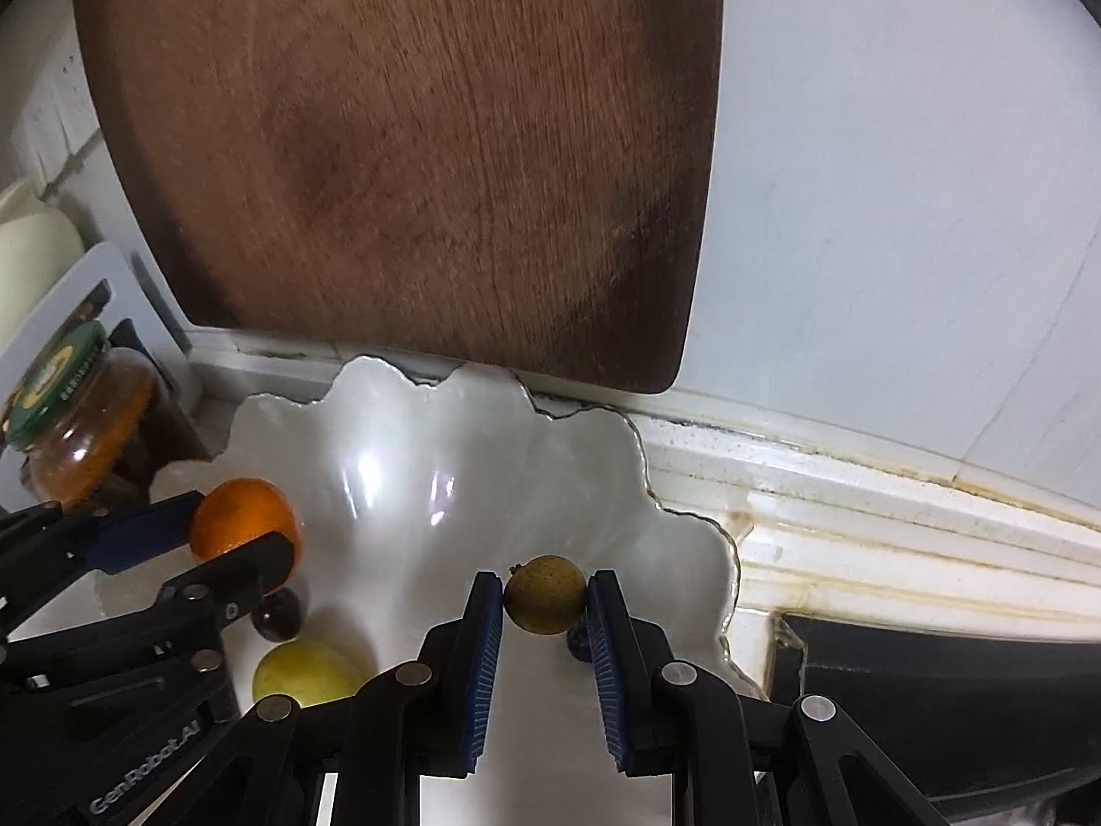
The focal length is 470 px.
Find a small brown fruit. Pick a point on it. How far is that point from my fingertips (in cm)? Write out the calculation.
Where the fingertips would meet: at (548, 587), depth ≈ 12.9 cm
Small brown fruit: at (544, 592), depth ≈ 11.9 cm
Forward = object depth - fingertip depth = 11.9 - 12.9 = -1.0 cm
Right of the fingertips ≈ -0.1 cm
Down from the fingertips ≈ -0.1 cm
Distance = √(forward² + right² + down²) = √((-1.0)² + (-0.1)² + (-0.1)²) = 1.0 cm
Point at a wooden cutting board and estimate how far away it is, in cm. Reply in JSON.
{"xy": [451, 146], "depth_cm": 10.2}
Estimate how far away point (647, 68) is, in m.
0.072
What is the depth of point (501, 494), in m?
0.215
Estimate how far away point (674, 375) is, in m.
0.141
